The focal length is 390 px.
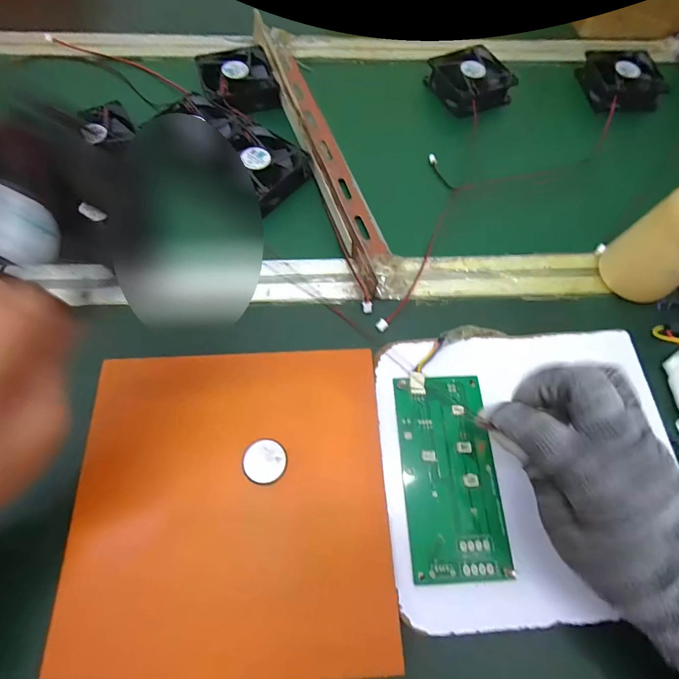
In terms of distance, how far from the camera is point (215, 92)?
1.370 feet

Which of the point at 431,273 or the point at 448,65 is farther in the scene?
the point at 448,65

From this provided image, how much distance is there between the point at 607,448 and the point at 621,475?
0.041 ft

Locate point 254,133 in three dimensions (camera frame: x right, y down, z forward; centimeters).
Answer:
(-8.6, -20.9, 39.9)

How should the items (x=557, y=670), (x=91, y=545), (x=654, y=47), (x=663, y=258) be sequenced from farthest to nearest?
1. (x=654, y=47)
2. (x=663, y=258)
3. (x=557, y=670)
4. (x=91, y=545)

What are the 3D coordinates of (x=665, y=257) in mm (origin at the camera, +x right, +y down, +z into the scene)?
(263, -66, 316)

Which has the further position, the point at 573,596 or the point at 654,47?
the point at 654,47

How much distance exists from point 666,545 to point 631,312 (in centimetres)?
23.3

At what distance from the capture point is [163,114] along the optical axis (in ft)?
1.30

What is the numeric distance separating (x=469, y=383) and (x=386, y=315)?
0.09m

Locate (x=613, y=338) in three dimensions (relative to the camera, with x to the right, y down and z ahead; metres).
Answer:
(0.222, -0.001, 0.317)

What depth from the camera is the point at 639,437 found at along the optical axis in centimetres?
19.1

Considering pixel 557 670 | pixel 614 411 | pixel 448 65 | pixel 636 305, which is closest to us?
pixel 614 411

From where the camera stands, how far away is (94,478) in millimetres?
253

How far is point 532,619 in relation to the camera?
241mm

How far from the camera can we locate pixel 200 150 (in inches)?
15.01

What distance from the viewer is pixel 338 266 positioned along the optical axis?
14.26 inches

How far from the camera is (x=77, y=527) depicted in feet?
0.80

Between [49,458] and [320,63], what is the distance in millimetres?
509

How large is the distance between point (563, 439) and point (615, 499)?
32mm

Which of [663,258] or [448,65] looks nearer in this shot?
[663,258]

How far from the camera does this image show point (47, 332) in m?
0.16

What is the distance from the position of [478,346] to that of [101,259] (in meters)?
0.26
